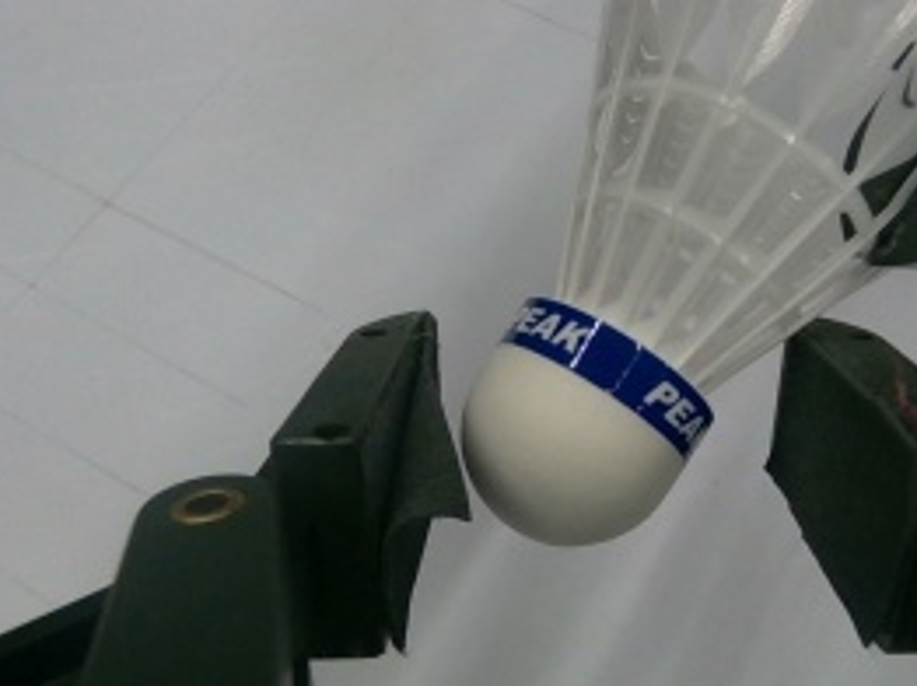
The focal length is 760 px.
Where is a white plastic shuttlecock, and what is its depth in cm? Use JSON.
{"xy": [778, 106], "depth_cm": 7.0}
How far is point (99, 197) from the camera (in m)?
0.206
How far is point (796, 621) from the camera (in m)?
0.167
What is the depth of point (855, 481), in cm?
7.9
